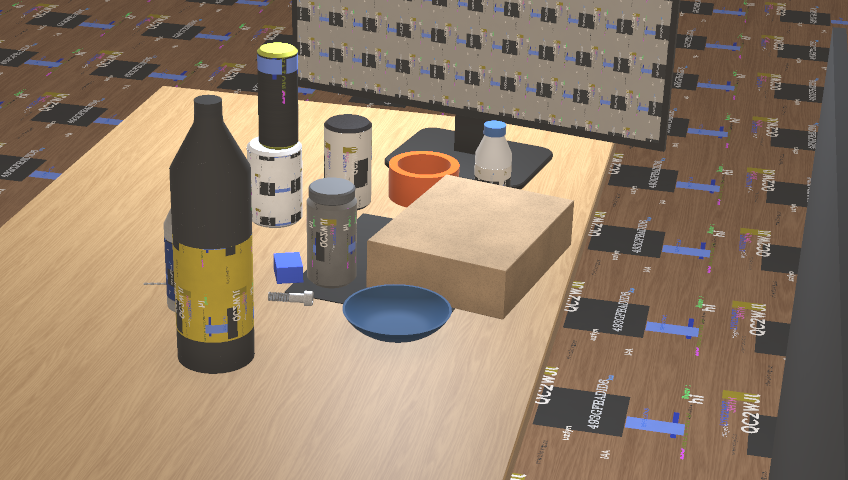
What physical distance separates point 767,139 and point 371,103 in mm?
1123

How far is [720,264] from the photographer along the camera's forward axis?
3632 mm

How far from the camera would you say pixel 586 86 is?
2.235m

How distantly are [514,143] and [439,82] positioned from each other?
0.539 feet

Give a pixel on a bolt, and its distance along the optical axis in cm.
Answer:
[293, 297], 191.9 cm

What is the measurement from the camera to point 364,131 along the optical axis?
2.142 m

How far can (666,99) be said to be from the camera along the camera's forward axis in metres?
2.194

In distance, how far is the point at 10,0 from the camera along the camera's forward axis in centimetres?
536.0

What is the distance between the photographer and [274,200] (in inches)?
82.98

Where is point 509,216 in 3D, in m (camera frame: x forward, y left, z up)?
(2.021, -0.110, 0.030)

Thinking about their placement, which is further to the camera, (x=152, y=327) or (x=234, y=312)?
(x=152, y=327)

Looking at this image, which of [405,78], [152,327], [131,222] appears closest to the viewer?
[152,327]

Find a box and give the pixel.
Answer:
(472, 244)

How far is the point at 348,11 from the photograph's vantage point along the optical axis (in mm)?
2345

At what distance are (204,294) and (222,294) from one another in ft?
0.064

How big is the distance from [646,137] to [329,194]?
54.0 cm

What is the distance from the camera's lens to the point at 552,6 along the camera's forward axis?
2210 millimetres

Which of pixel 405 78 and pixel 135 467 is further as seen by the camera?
pixel 405 78

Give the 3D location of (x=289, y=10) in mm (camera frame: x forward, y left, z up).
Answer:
(5343, 456, 778)
